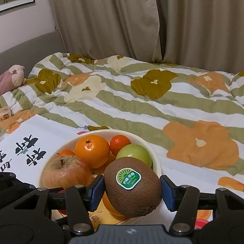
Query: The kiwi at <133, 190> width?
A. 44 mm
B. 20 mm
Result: A
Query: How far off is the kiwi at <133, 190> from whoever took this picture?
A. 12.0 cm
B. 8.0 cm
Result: A
